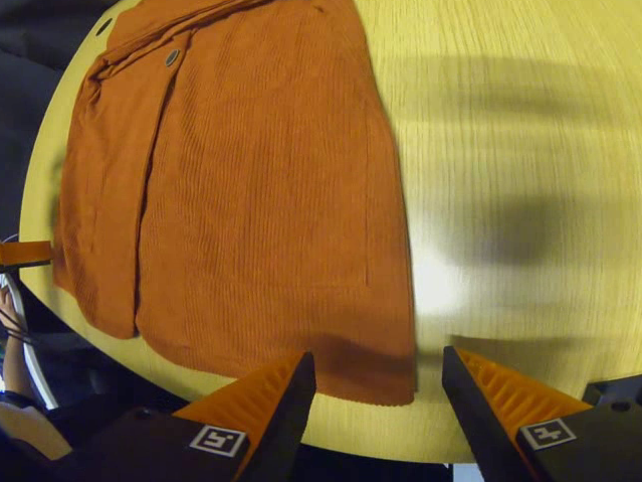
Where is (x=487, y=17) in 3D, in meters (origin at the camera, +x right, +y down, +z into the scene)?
(0.111, -0.178, 0.152)

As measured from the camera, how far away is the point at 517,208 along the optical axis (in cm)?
14.6

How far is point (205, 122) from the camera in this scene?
0.228 m

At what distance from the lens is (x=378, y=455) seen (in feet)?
0.555

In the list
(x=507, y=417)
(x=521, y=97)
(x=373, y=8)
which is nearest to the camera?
(x=507, y=417)

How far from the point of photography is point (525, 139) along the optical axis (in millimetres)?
144

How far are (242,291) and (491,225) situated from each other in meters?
0.154

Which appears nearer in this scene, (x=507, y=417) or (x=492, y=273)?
(x=507, y=417)

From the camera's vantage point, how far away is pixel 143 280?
0.795 feet

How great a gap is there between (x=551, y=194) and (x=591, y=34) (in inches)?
5.91

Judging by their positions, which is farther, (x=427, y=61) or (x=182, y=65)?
(x=182, y=65)

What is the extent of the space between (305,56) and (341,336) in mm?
215

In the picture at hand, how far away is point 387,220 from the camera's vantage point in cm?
16.9

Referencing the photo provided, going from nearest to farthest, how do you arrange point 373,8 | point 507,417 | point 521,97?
point 507,417, point 521,97, point 373,8

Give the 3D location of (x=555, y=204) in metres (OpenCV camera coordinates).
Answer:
(0.123, -0.019, 0.137)

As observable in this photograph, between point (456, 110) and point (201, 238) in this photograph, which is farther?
point (201, 238)

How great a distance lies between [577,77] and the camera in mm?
127

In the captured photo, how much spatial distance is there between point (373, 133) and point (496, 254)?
0.104 metres

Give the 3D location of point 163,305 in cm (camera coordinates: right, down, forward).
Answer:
(-12.7, 5.9, 23.0)

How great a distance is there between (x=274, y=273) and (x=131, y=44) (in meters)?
0.389

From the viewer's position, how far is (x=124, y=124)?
0.285m

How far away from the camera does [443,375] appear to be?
144 millimetres

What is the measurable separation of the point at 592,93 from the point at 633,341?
0.175 meters
